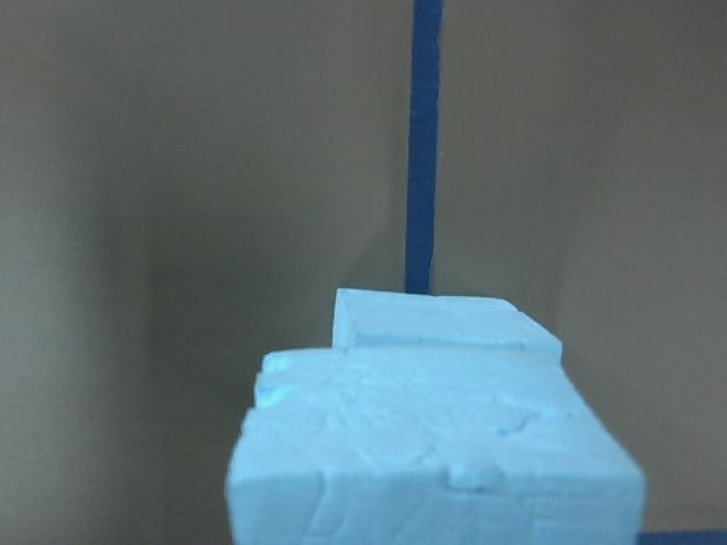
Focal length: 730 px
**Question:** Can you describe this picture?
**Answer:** It is a close view of pale, rough-surfaced blocky shapes in front of a dull grey-brown surface marked with a blue stripe.

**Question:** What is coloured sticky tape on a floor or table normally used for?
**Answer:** Marking out lines or areas

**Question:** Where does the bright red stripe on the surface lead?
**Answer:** The stripe is dark blue, not red, and it runs from the top of the picture down to behind the pale blocks.

**Question:** Depth reading at the point at pixel (x=437, y=496), in m? Answer in JSON.
**Answer:** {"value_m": 0.116}

**Question:** the depth at point (x=248, y=41), in m? Answer in JSON.
**Answer:** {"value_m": 0.242}

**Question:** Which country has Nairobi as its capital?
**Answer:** Kenya

